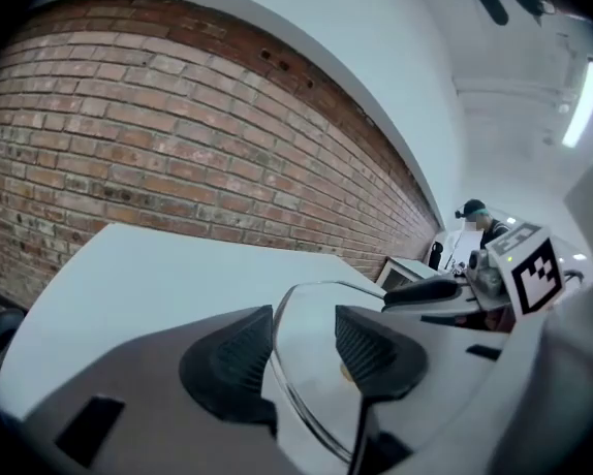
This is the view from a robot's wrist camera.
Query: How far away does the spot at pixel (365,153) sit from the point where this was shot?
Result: Around 69.6cm.
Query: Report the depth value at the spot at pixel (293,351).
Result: Around 20.1cm.
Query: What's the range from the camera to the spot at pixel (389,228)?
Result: Around 112.4cm.
